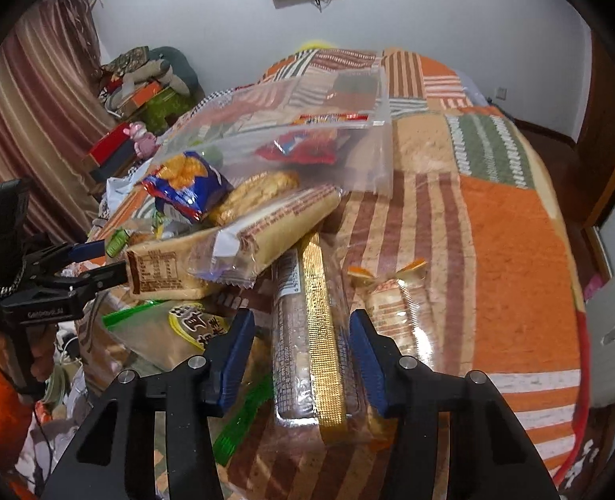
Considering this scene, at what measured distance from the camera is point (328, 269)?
0.443 feet

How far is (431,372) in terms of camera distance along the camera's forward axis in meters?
0.07

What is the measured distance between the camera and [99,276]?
13.5 centimetres

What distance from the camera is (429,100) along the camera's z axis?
1.448 feet

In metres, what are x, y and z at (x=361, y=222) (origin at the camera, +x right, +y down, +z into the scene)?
(0.042, -0.021, 0.186)

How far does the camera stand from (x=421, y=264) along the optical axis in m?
0.15

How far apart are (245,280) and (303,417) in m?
0.07

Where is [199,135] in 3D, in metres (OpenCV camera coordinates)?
(-0.193, -0.208, 0.380)

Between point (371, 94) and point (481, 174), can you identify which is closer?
point (481, 174)

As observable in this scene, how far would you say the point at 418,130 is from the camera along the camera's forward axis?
24.1 centimetres

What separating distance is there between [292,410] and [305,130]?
177mm

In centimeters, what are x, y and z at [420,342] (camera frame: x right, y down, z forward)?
(5.7, 4.6, 10.9)

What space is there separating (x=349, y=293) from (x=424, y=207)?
101 millimetres

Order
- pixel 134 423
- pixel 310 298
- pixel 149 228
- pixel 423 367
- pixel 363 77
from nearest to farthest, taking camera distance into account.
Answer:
pixel 134 423 < pixel 423 367 < pixel 310 298 < pixel 149 228 < pixel 363 77

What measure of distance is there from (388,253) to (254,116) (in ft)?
1.18

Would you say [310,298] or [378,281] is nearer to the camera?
[310,298]

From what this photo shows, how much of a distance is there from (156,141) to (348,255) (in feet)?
4.01

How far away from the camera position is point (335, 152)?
0.18 metres

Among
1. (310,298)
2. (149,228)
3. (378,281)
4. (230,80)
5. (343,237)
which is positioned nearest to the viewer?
(310,298)

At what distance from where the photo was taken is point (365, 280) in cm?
15.1

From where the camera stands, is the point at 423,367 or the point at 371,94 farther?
the point at 371,94

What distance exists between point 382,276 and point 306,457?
0.389 feet

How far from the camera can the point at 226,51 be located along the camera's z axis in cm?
119.8
